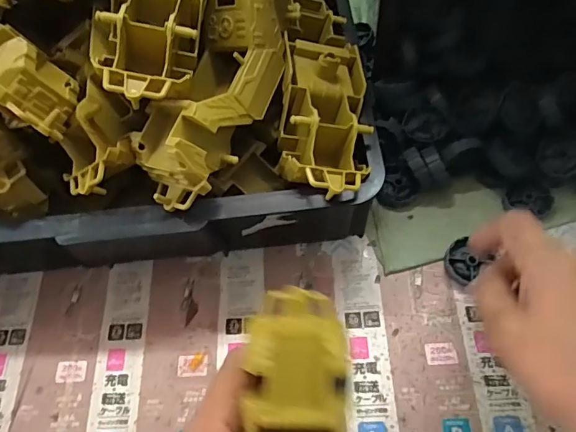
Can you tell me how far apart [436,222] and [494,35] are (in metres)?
0.170

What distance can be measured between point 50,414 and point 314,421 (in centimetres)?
23.5

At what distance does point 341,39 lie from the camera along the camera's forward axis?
0.362 metres

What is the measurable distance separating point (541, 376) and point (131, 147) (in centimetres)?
27.1

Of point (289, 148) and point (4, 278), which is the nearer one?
point (289, 148)

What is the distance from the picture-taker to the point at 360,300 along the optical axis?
383 mm

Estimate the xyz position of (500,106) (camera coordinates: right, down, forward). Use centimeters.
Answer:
(17.7, -9.1, 39.3)

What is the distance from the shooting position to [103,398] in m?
0.358

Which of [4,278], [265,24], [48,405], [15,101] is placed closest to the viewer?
[15,101]

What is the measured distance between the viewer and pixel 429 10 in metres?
0.399

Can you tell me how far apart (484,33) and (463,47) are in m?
0.021

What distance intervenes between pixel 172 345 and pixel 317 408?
0.181 meters

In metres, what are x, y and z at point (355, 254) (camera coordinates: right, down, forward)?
(0.058, 0.033, 0.400)

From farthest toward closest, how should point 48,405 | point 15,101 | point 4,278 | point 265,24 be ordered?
point 4,278, point 48,405, point 265,24, point 15,101

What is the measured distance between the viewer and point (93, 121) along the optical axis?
29.9 cm

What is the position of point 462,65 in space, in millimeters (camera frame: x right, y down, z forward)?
(153, -133, 414)

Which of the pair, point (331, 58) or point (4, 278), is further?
point (4, 278)

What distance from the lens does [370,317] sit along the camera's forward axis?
1.232ft

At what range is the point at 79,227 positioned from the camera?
310mm

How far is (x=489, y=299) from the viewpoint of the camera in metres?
0.287

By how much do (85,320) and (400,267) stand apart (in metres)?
0.263

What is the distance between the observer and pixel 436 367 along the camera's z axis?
354mm
